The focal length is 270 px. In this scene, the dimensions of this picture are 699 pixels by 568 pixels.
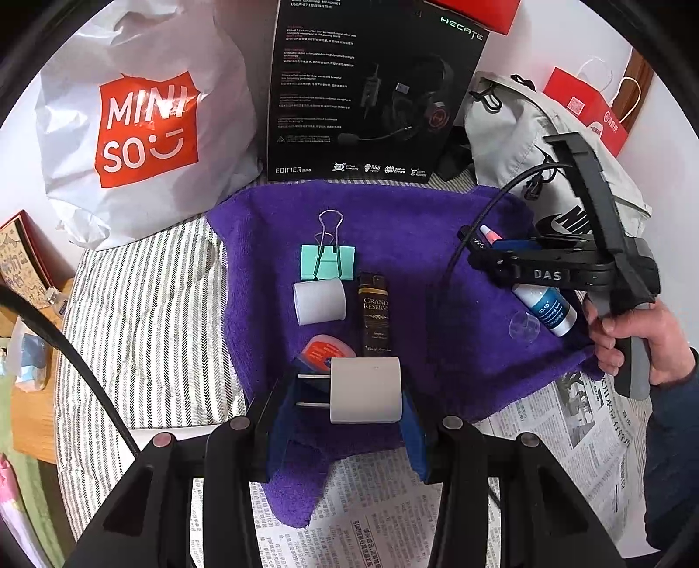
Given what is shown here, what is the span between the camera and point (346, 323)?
0.193 meters

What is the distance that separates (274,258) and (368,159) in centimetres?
16.9

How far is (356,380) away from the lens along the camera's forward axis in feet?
0.335

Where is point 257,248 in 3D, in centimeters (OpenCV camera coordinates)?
(-6.6, -4.1, 19.1)

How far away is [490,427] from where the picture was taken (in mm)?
171

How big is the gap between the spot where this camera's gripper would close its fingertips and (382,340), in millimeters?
57

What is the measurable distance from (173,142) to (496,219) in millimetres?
341

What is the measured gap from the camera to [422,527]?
128mm

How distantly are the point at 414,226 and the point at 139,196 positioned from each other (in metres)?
0.260

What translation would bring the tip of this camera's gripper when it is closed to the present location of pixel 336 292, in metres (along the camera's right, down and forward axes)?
(-0.006, -0.041, 0.043)

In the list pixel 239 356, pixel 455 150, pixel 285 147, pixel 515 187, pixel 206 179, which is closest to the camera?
pixel 239 356

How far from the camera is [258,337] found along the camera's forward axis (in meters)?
0.152

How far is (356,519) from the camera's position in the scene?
12.8 cm

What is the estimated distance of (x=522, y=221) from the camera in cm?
27.3

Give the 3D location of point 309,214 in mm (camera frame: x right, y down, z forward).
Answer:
(-31, -79, 229)

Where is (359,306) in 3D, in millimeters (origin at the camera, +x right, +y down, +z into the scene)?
(11, 2, 196)

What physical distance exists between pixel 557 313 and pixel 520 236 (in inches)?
4.66

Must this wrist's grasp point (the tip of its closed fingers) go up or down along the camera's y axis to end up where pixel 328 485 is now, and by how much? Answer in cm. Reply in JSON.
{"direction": "down", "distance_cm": 7.8}

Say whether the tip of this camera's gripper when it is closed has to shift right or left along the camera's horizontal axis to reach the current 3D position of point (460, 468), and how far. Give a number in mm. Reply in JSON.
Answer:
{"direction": "right", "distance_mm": 30}

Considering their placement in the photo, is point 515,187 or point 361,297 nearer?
point 361,297

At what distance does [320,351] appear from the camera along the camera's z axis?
0.161 m

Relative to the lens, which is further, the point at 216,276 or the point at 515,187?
the point at 515,187

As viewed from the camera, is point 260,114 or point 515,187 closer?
point 260,114

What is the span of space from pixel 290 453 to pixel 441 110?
0.338 m

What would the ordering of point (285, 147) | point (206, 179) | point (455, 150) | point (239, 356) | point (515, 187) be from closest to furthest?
point (239, 356)
point (206, 179)
point (285, 147)
point (515, 187)
point (455, 150)

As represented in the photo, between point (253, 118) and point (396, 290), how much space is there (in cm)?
20.9

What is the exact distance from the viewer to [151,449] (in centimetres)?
5.6
